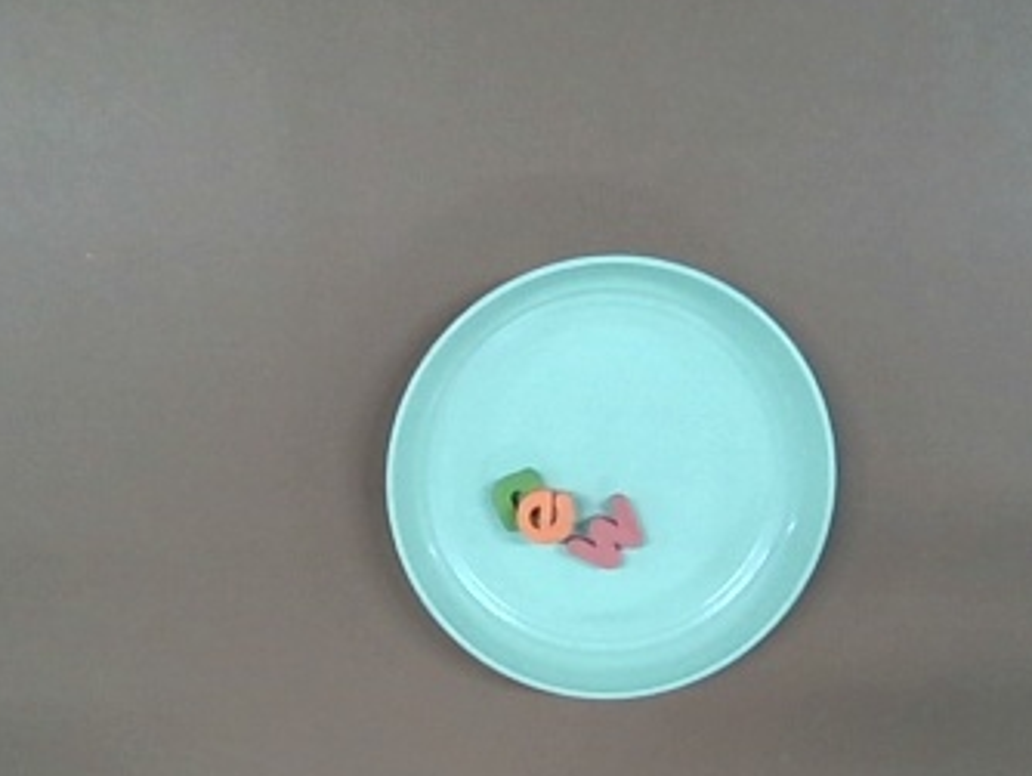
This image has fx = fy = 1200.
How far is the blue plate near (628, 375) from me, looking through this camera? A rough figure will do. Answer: 535 millimeters
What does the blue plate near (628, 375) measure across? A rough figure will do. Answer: 198 millimeters
